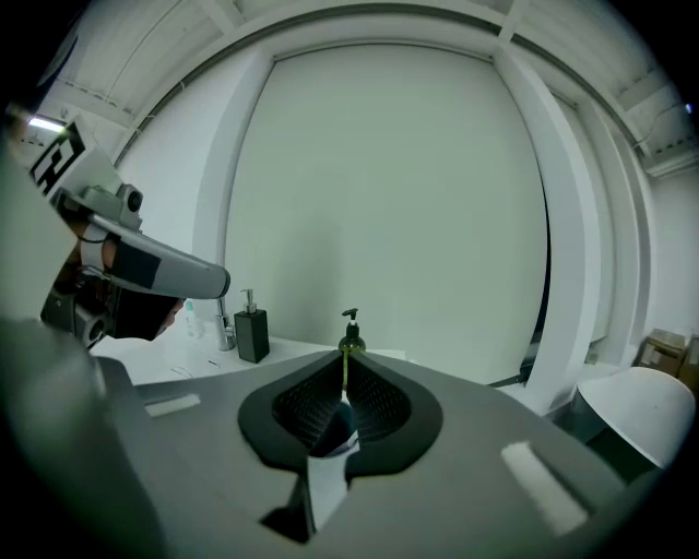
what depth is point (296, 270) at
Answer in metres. 0.616 metres
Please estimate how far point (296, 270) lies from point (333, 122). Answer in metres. 0.660 metres
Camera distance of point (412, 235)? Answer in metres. 0.560 metres
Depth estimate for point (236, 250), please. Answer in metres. 0.646 metres
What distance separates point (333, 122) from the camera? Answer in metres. 0.568 metres
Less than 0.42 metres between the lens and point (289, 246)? nope
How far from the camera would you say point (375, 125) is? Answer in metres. 0.547 metres
